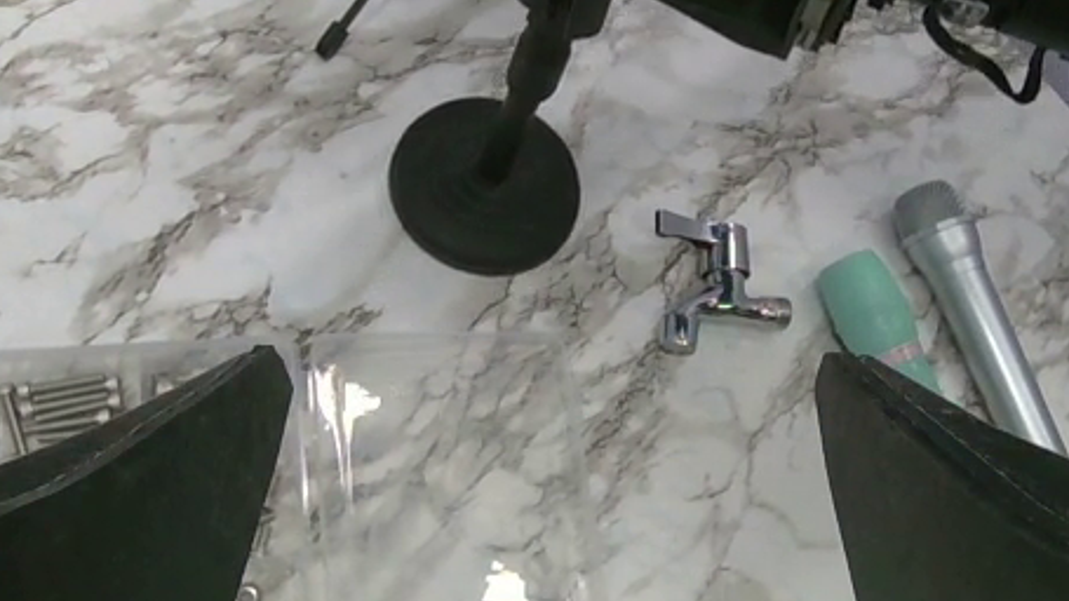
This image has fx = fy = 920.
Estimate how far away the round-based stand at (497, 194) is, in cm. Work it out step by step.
Real size ≈ 10.7 cm
Edge pixels: (398, 150), (572, 227)
Apparent size = √((572 - 398)² + (227 - 150)²) = 190 px
Depth = focal length × real size / apparent size = 920 × 10.7 / 190 = 51.8 cm
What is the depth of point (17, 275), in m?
0.433
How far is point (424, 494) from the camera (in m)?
0.453
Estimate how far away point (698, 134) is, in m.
0.600
